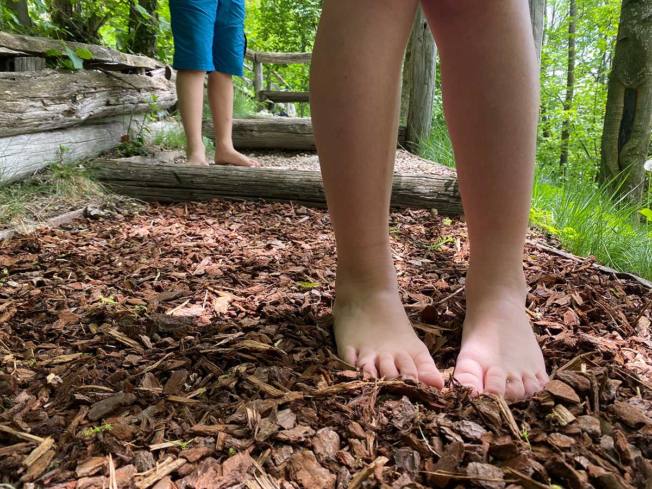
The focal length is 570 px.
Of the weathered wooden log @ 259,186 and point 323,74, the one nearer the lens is point 323,74.
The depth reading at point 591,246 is 178 centimeters.
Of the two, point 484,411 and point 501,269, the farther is point 501,269.
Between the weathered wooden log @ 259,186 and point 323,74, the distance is 105 centimeters.
